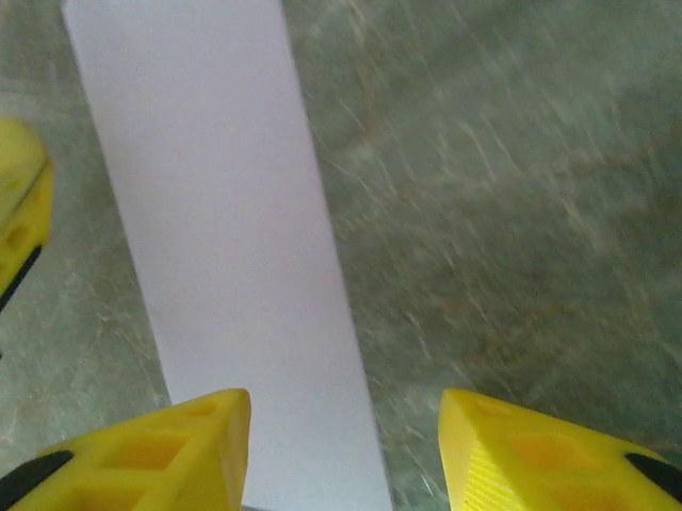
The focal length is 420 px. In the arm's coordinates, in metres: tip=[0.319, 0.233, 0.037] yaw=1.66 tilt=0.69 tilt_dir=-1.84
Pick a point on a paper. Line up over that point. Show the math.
Paper: at (213, 213)
Where the gripper would land: (394, 372)
Offset right in the image ≈ -0.069 m
Offset up in the image ≈ 0.036 m
Image right, in the arm's axes = (cos(yaw), sin(yaw)) = (cos(1.66), sin(1.66)) = (-0.089, 0.996)
Image up, in the arm's axes = (-sin(yaw), cos(yaw)) = (-0.996, -0.089)
Move = offset right × image right + offset up × image up = -0.069 × (-0.089, 0.996) + 0.036 × (-0.996, -0.089) = (-0.030, -0.072) m
Target = tip + move = (0.319, 0.233) + (-0.030, -0.072) = (0.289, 0.161) m
Length of the move = √((-0.030)² + (-0.072)²) = 0.078 m
Lined up already (within 0.02 m)? 0.078 ≥ 0.02, so no
